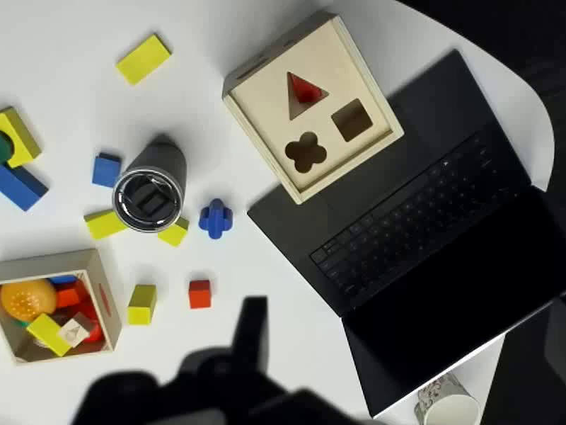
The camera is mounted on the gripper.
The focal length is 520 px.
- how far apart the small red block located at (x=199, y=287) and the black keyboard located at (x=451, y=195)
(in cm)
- 37.9 cm
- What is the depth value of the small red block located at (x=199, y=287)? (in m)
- 0.733 m
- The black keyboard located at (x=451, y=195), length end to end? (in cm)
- 28.7 cm
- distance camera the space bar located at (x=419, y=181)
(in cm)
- 72.1 cm
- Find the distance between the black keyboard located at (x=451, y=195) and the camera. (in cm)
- 73.7 cm
